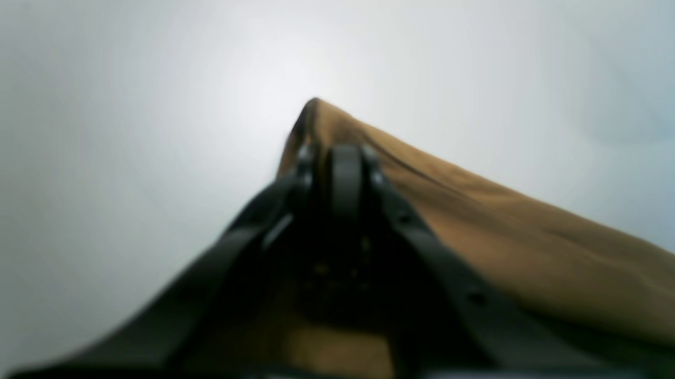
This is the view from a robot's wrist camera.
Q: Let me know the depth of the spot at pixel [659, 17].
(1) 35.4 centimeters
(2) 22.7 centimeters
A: 1
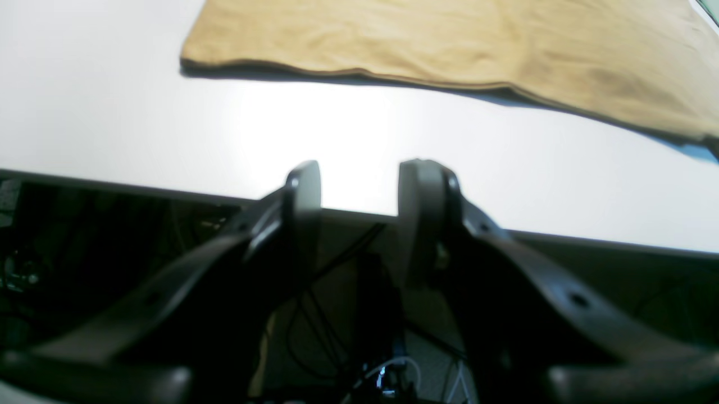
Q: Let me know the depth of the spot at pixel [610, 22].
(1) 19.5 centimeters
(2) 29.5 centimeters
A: 2
